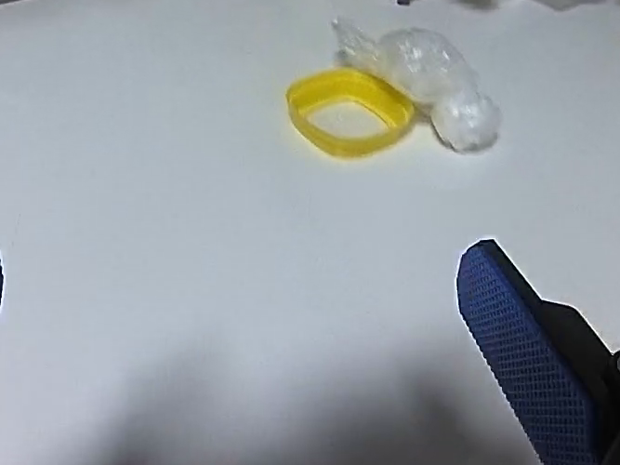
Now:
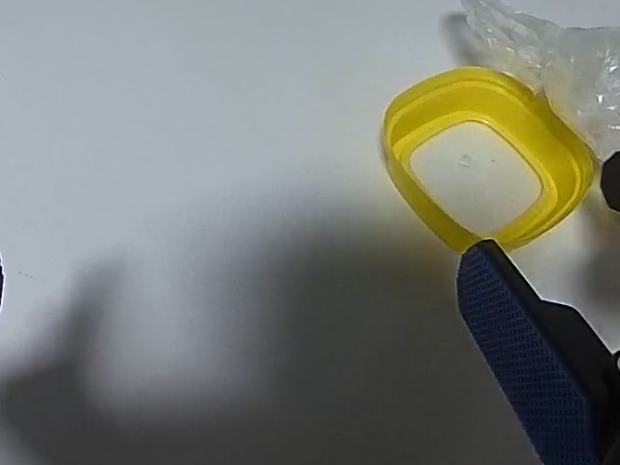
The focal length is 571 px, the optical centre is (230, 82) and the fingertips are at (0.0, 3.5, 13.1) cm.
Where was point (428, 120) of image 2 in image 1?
[319, 99]
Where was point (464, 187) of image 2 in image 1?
[340, 127]
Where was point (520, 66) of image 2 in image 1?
[367, 62]
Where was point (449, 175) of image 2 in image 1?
[330, 124]
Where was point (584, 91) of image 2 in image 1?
[395, 64]
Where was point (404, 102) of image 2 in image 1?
[299, 86]
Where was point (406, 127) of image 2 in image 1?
[304, 102]
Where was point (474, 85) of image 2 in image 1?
[343, 78]
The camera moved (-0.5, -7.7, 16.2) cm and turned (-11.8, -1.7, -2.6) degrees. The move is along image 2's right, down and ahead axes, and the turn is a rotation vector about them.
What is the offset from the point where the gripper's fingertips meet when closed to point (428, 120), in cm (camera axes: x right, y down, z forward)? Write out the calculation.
In image 1: (319, 99)
Lens distortion: small
Without the rotation = (319, 99) rotated by (11.8, 1.7, 2.6) degrees = (340, -15)
Shift in y = -15 - 120 = -135 px
Pixels from centre = -15 - 82 = -97 px
Depth = (focal length * move down - pixels from centre * move ahead) / shift = (571 * (-7.7) - (-97) * 16.2) / (-135) = (-4396.7 - (-1571.4)) / (-135) = -2825.3 / (-135) = 20.9 cm
Right of the camera: about 7.6 cm
Down from the camera: about 1.5 cm
From the fingertips = (right, down, depth) - fingertips = (7.6, 1.5, 20.9) - (0.0, 3.5, 13.1) = (7.6, -2.0, 7.8) cm
Between the fingers? no
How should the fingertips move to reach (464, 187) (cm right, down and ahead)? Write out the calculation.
In image 1: (340, 127)
Lens distortion: large, but it has little effect on this depth
Without the rotation = (340, 127) rotated by (11.8, 1.7, 2.6) degrees = (359, 14)
Shift in y = 14 - 187 = -173 px
Pixels from centre = 14 - 82 = -68 px
Depth = (focal length * move down - pixels from centre * move ahead) / shift = (571 * (-7.7) - (-68) * 16.2) / (-173) = (-4396.7 - (-1101.6)) / (-173) = -3295.1 / (-173) = 19.0 cm
Right of the camera: about 8.4 cm
Down from the camera: about 3.8 cm
From the fingertips = (right, down, depth) - fingertips = (8.4, 3.8, 19.0) - (0.0, 3.5, 13.1) = (8.4, 0.3, 5.9) cm
Between the fingers? no
